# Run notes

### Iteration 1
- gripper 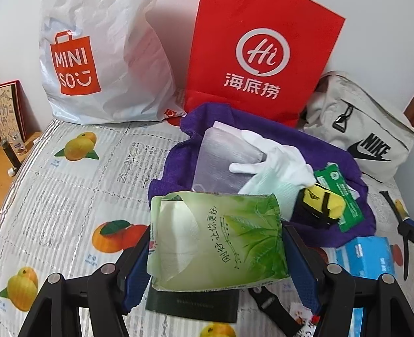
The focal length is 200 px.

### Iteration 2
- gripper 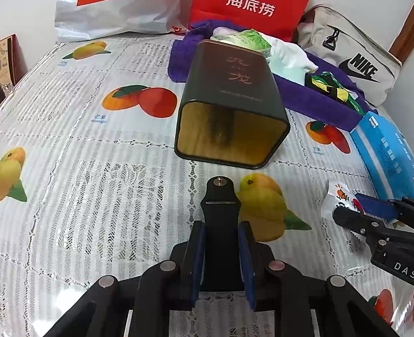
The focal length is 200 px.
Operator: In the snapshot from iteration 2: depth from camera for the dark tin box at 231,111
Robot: Roughly 5.1 in.
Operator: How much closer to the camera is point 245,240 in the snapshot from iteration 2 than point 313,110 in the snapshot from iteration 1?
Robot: 11.2 in.
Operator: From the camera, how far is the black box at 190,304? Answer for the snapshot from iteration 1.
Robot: Roughly 5.4 in.
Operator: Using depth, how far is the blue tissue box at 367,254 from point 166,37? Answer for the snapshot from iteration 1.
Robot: Roughly 20.7 in.
